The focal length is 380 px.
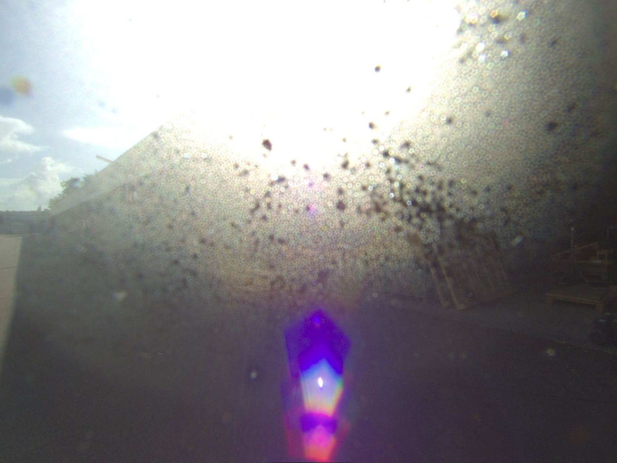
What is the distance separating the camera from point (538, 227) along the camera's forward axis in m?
13.8

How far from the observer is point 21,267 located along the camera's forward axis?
13930mm

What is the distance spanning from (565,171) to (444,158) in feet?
17.0

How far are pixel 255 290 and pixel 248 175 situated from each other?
820 inches

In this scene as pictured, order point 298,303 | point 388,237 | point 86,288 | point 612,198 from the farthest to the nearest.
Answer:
point 612,198
point 86,288
point 388,237
point 298,303

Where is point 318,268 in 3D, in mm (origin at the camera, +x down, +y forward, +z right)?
(867, 9281, 249)

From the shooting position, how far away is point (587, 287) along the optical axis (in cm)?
753

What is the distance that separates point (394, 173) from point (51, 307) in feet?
24.2

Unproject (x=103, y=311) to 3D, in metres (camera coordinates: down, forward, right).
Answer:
(1.32, 6.47, -3.50)

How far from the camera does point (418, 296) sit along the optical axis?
6.46 metres

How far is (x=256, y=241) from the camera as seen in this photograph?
13.8m

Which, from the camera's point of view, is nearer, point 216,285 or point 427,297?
point 427,297

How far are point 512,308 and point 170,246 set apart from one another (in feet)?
61.1

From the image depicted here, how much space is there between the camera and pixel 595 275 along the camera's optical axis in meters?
7.67

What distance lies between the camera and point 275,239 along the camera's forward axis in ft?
42.8

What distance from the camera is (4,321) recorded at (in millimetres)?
6043

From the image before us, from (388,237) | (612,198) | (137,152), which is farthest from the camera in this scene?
(137,152)

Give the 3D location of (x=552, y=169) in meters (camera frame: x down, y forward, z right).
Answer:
(-2.70, 17.28, 11.15)

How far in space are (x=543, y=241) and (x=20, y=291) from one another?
14.9 m

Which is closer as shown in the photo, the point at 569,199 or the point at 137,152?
the point at 569,199

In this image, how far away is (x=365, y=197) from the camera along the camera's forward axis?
9.51 m

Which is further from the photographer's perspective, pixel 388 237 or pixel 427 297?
pixel 388 237

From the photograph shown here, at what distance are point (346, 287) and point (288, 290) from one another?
1.23 meters
